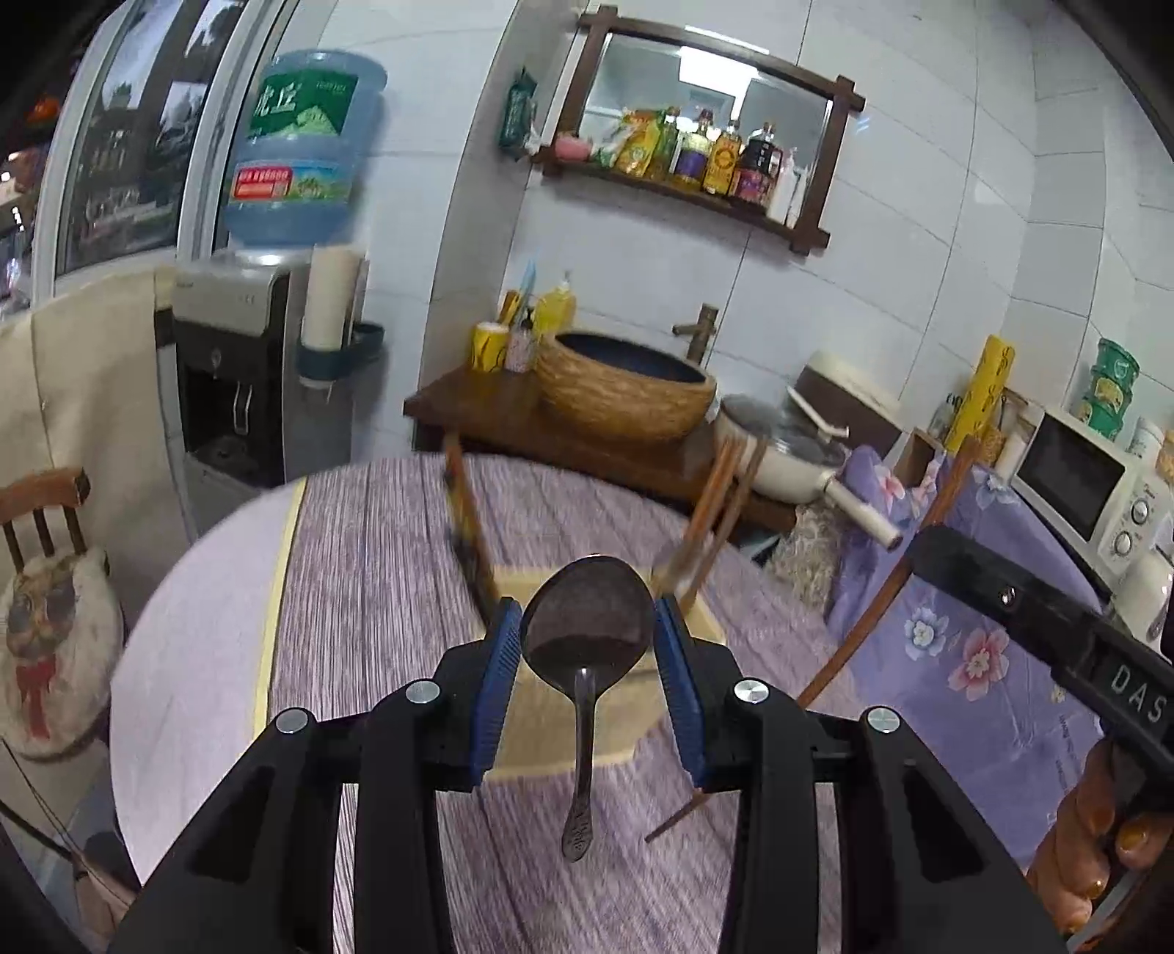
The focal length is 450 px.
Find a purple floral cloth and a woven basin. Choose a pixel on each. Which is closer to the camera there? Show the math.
Purple floral cloth: at (943, 657), depth ≈ 70.0 cm
Woven basin: at (613, 385), depth ≈ 77.1 cm
Comparison: 70.0 < 77.1
Closer to the camera: purple floral cloth
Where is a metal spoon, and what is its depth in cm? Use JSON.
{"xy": [588, 624], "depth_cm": 11.4}
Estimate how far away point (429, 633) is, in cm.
37.8
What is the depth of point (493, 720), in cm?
8.4
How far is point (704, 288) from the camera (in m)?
1.046
